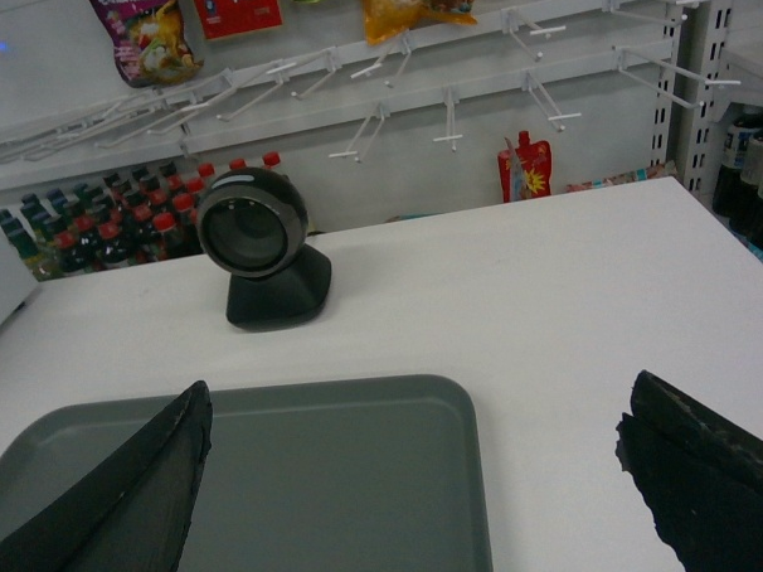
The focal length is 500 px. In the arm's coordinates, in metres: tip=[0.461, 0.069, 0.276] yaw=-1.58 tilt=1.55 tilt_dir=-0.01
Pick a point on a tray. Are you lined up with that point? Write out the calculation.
Tray: pixel (348, 476)
Going straight down, the gripper lands: below the image
Error right in the image: about -0.069 m
Error up in the image: about 0.127 m
Image right, in the arm's axes = (cos(yaw), sin(yaw)) = (cos(-1.58), sin(-1.58)) = (-0.009, -1.000)
Image up, in the arm's axes = (-sin(yaw), cos(yaw)) = (1.000, -0.009)
Move = error right * image right + error up * image up = -0.069 * (-0.009, -1.000) + 0.127 * (1.000, -0.009) = (0.128, 0.068) m
Target = tip + move = (0.461, 0.069) + (0.128, 0.068) = (0.589, 0.137) m
Length of the move = sqrt(0.128^2 + 0.068^2) = 0.145 m
Lined up (within 0.02 m)? 0.145 >= 0.02, so no
